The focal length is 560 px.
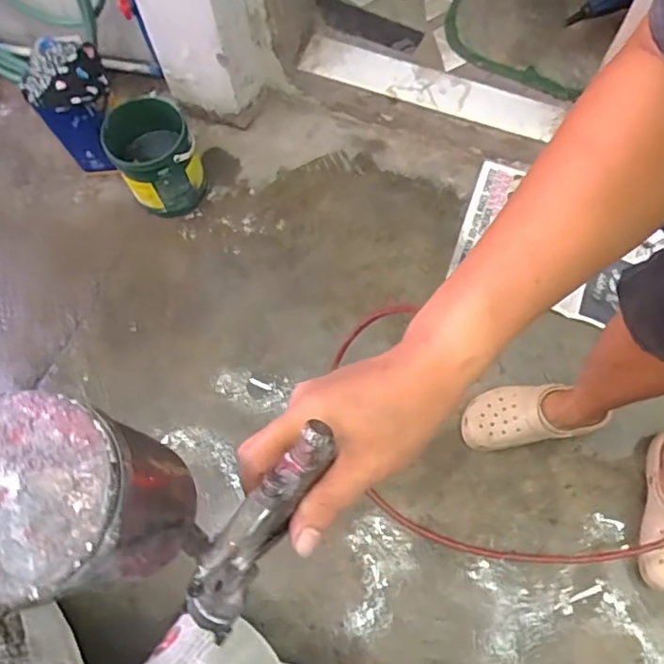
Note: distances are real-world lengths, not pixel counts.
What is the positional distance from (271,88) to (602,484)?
1144 mm

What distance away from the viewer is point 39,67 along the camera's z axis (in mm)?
1152

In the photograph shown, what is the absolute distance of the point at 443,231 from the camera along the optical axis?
4.099ft

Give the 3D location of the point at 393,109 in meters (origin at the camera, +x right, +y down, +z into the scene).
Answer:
(0.139, -0.502, 1.260)

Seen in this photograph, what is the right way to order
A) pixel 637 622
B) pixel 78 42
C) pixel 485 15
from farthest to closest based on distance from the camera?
pixel 485 15, pixel 78 42, pixel 637 622

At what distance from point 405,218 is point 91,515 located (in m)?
1.137

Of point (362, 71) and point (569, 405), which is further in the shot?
point (362, 71)

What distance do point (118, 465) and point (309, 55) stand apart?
125.9cm

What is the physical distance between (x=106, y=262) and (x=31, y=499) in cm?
111.3

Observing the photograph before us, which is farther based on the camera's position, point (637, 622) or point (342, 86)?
point (342, 86)

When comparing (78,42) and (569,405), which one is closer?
(569,405)

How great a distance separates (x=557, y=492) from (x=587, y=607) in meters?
0.201

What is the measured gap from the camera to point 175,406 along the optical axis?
1.137 m

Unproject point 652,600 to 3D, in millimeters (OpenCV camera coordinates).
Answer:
(578, 484, 1008)

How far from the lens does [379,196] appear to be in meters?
1.298

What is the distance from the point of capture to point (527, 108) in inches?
47.58

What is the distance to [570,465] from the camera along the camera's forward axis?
3.587 ft

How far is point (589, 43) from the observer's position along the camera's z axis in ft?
3.990

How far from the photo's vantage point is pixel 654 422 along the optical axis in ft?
3.798

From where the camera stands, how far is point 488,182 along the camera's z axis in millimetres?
1285

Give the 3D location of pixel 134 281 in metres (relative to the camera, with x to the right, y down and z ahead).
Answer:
(-0.434, -0.110, 1.224)

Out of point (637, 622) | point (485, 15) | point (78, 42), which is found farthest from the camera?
point (485, 15)

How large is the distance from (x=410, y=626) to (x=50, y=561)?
955 mm
